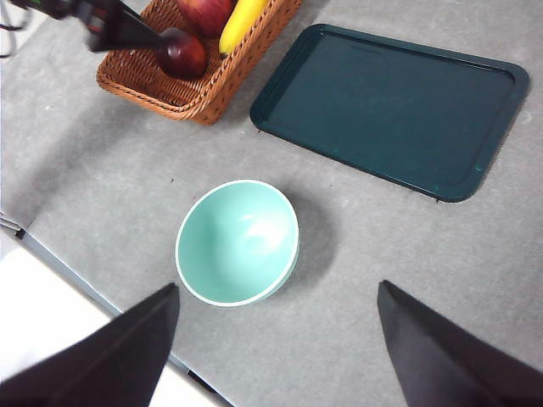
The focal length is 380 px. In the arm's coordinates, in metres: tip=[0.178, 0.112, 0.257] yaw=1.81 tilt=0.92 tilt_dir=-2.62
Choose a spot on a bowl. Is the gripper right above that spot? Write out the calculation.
Bowl: pixel (238, 242)
Spot straight below the gripper: (373, 367)
Offset right in the picture: about -0.120 m
Offset up in the picture: about 0.120 m
Picture right, in the arm's axes = (cos(yaw), sin(yaw)) = (cos(1.81), sin(1.81)) = (-0.237, 0.972)
Picture up, in the arm's axes = (-sin(yaw), cos(yaw)) = (-0.972, -0.237)
Move = offset right * picture right + offset up * picture up = -0.120 * (-0.237, 0.972) + 0.120 * (-0.972, -0.237) = (-0.088, -0.145) m
Target = tip + move = (0.178, 0.112) + (-0.088, -0.145) = (0.090, -0.033) m
Length of the move = sqrt((-0.088)^2 + (-0.145)^2) = 0.170 m
Lined up (within 0.02 m)? 0.170 >= 0.02, so no
